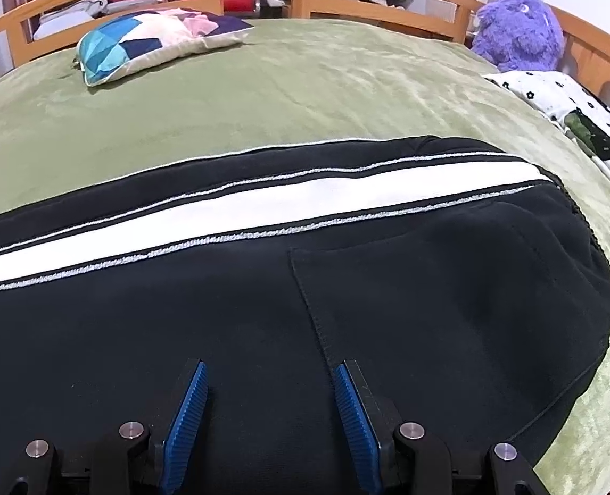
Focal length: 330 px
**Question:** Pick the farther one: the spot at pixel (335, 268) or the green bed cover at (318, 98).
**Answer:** Measured from the camera, the farther of the spot at pixel (335, 268) and the green bed cover at (318, 98) is the green bed cover at (318, 98).

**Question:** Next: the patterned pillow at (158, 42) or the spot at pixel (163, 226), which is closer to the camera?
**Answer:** When the patterned pillow at (158, 42) and the spot at pixel (163, 226) are compared by distance to the camera, the closer is the spot at pixel (163, 226).

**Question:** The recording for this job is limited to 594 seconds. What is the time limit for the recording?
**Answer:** 594 seconds

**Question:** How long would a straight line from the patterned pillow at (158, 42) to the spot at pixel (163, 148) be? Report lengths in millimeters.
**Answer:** A string stretched from the patterned pillow at (158, 42) to the spot at pixel (163, 148) would measure 345 millimeters.

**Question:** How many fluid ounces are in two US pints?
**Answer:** Two US pints equal 32 US fluid ounces.

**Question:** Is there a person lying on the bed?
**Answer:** No, nobody is visible.

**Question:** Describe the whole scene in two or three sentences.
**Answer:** A dark garment with a white stripe is laid out on a bed with a pale green cover. A colorful geometric pillow and a fluffy purple item sit toward the back near a wooden bed frame. Two gripper fingers with blue pads reach in from the bottom edge.

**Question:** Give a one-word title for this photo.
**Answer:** Laundry

